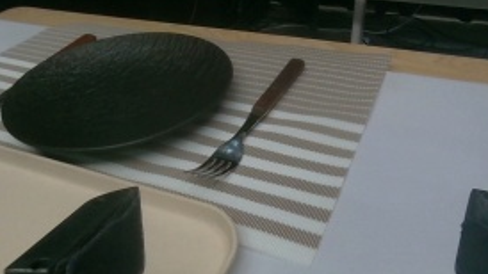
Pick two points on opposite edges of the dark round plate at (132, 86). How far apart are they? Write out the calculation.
True size ≈ 20.2 cm
Edge pixels: (5, 122), (230, 62)
Apparent size = √((230 - 5)² + (122 - 62)²) = 233 px
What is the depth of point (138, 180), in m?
0.292
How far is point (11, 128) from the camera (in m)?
0.310
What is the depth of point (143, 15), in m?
1.556
